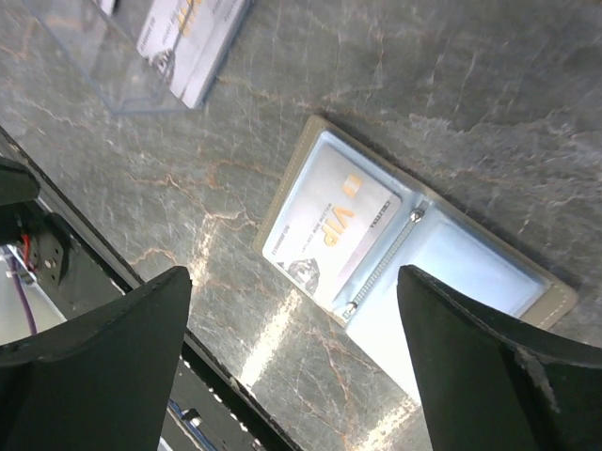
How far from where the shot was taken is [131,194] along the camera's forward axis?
1.155 feet

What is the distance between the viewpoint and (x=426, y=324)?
119mm

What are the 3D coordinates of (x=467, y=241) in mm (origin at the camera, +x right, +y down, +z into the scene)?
(78, 8, 192)

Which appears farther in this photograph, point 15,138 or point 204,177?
point 15,138

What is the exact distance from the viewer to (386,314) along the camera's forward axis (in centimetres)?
22.1

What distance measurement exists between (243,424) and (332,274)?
0.606 ft

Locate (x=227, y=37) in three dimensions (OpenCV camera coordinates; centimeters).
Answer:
(-4.5, -11.5, 24.7)

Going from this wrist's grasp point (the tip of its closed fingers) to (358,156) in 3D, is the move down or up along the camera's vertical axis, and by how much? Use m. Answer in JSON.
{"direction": "up", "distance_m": 0.053}

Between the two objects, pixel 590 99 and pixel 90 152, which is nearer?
pixel 590 99

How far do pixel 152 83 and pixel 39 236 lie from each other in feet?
0.863

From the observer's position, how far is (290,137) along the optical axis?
0.811ft

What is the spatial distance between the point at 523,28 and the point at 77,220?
16.33 inches

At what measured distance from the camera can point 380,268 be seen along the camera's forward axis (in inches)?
8.62

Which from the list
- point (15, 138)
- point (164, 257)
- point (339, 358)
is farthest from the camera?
point (15, 138)

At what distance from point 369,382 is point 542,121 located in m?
0.178

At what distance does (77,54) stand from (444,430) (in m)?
0.389

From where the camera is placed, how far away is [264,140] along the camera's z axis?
258 mm

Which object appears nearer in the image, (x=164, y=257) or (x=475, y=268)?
(x=475, y=268)

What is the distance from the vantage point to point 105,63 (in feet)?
1.074

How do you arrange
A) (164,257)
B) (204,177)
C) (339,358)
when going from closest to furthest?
(339,358) < (204,177) < (164,257)

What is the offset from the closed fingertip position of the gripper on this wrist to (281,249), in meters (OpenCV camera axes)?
(-0.009, -0.003, 0.105)

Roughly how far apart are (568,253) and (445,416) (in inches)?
4.65

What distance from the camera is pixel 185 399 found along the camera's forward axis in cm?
37.9

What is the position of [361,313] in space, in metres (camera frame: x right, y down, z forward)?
(0.035, 0.050, 0.233)

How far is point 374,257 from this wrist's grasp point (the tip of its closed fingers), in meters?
0.083

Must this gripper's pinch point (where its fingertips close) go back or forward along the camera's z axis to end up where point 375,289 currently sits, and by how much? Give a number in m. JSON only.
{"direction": "forward", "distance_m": 0.073}

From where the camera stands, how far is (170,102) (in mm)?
297
